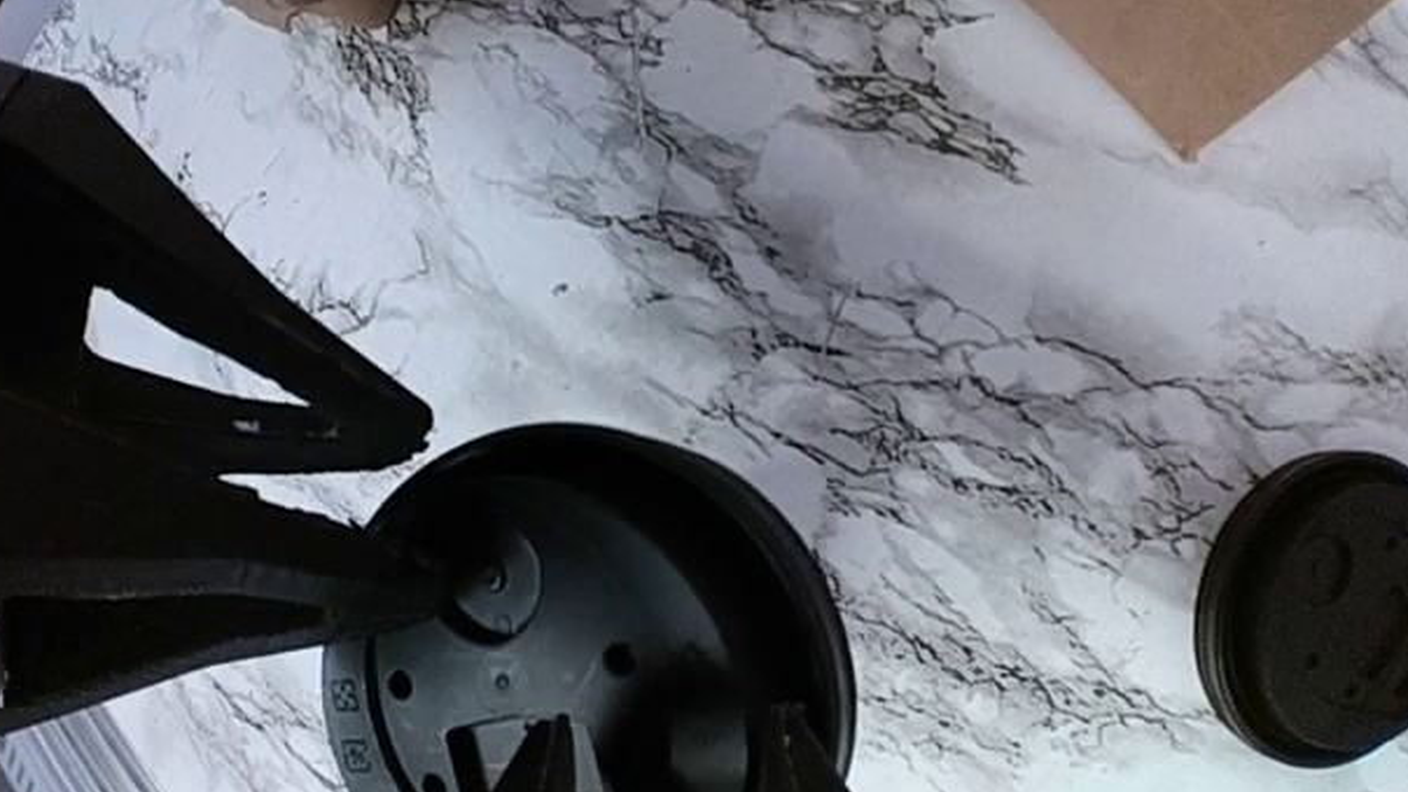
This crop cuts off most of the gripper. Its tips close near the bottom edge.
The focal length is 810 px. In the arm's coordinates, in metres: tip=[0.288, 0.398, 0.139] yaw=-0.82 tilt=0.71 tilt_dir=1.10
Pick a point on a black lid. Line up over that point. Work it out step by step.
Black lid: pixel (1313, 580)
Spot straight below the gripper: (674, 746)
Gap right in the image: about 0.143 m
Gap up in the image: about 0.002 m
Image right, in the arm's axes = (cos(yaw), sin(yaw)) = (cos(-0.82), sin(-0.82)) = (0.682, -0.731)
Image up, in the arm's axes = (-sin(yaw), cos(yaw)) = (0.731, 0.682)
Move = gap right * image right + gap up * image up = 0.143 * (0.682, -0.731) + 0.002 * (0.731, 0.682) = (0.099, -0.103) m
Goal = tip + move = (0.288, 0.398) + (0.099, -0.103) = (0.387, 0.295) m
Distance to move = sqrt(0.099^2 + (-0.103)^2) = 0.143 m
Lined up already (within 0.02 m)? 0.143 >= 0.02, so no
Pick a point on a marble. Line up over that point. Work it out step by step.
Marble: pixel (706, 160)
Spot straight below the gripper: (674, 746)
Gap right in the image: about -0.022 m (as if seen from straight overhead; perspective puts the point's pixel right of the landing spot)
Gap up in the image: about 0.138 m
Image right, in the arm's axes = (cos(yaw), sin(yaw)) = (cos(-0.82), sin(-0.82)) = (0.682, -0.731)
Image up, in the arm's axes = (-sin(yaw), cos(yaw)) = (0.731, 0.682)
Move = gap right * image right + gap up * image up = -0.022 * (0.682, -0.731) + 0.138 * (0.731, 0.682) = (0.086, 0.110) m
Goal = tip + move = (0.288, 0.398) + (0.086, 0.110) = (0.374, 0.508) m
Distance to move = sqrt(0.086^2 + 0.110^2) = 0.140 m
Lined up already (within 0.02 m)? 0.140 >= 0.02, so no
